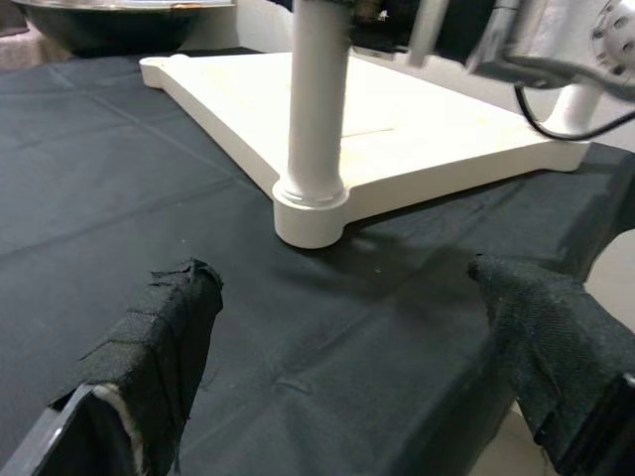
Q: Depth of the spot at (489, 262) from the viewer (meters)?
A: 0.098 m.
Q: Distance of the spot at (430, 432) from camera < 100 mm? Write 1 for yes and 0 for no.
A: 0
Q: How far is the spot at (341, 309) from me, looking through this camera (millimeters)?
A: 246 mm.
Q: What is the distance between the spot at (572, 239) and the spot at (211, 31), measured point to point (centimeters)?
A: 83.9 cm.
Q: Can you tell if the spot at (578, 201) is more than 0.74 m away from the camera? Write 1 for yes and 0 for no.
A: 0
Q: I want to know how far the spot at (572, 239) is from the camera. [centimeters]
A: 33.2 cm.
